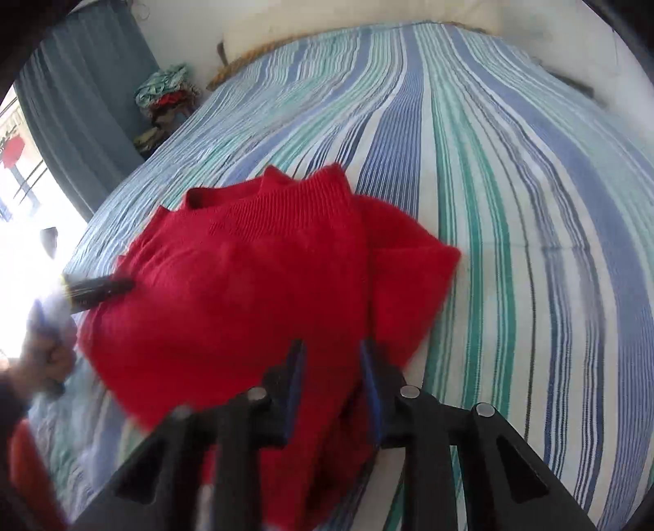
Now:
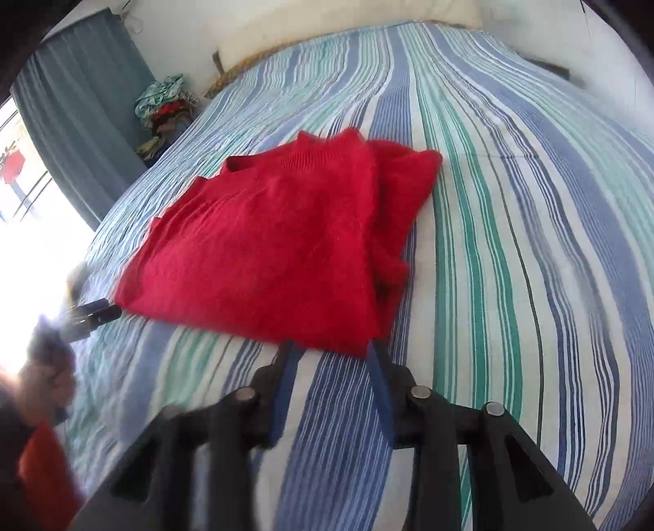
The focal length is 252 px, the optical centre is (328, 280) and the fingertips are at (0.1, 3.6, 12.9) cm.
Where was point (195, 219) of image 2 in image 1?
[151, 272]
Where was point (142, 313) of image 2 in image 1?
[101, 376]
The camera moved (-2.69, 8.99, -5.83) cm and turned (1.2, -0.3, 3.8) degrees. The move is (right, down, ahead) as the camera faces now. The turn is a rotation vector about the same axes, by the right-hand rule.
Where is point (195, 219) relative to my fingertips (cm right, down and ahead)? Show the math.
Match in image 1: (151, 272)
Lens distortion: too large to triangulate
Depth ≈ 27.0 cm
Right of the camera ≈ -16.1 cm
Down from the camera ≈ -7.3 cm
From the fingertips = (right, down, depth) - fingertips = (-16.1, -7.3, 27.0) - (0.1, 3.6, 12.9) = (-16.2, -10.9, 14.1) cm
Is that point where the fingertips would close? no
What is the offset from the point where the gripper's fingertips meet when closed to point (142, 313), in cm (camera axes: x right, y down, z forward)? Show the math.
Match in image 1: (101, 376)
Lens distortion: too large to triangulate
Depth ≈ 23.2 cm
Right of the camera ≈ -21.6 cm
Down from the camera ≈ 3.8 cm
From the fingertips = (right, down, depth) - fingertips = (-21.6, 3.8, 23.2) - (0.1, 3.6, 12.9) = (-21.7, 0.2, 10.3) cm
Is that point where the fingertips would close? no
